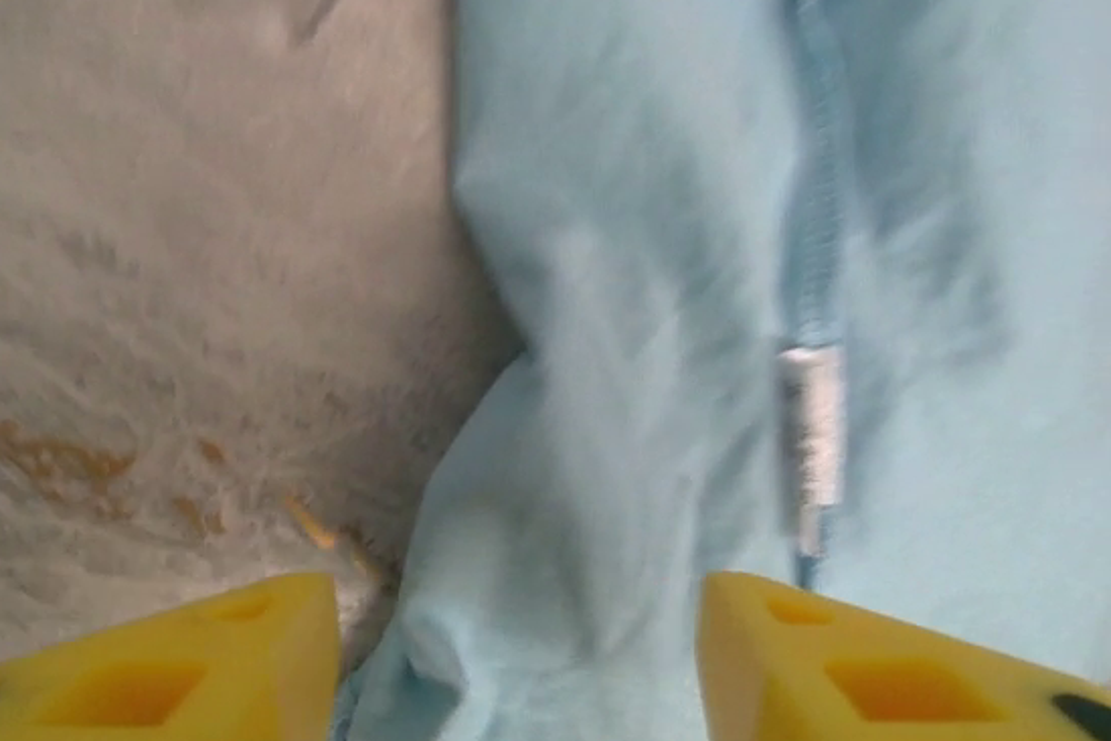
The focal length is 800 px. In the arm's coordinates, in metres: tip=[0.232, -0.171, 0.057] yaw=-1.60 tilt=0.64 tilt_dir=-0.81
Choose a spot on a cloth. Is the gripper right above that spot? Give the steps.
Cloth: pixel (735, 33)
Where the gripper would land: (424, 550)
Error right in the image ≈ 0.057 m
Error up in the image ≈ 0.085 m
Image right, in the arm's axes = (cos(yaw), sin(yaw)) = (cos(-1.60), sin(-1.60)) = (-0.029, -1.000)
Image up, in the arm's axes = (-sin(yaw), cos(yaw)) = (1.000, -0.029)
Move = error right × image right + error up × image up = 0.057 × (-0.029, -1.000) + 0.085 × (1.000, -0.029) = (0.083, -0.059) m
New position = tip + move = (0.232, -0.171) + (0.083, -0.059) = (0.315, -0.230) m
Length of the move = √(0.083² + (-0.059)²) = 0.102 m
Lined up (within 0.02 m)? 0.102 ≥ 0.02, so no
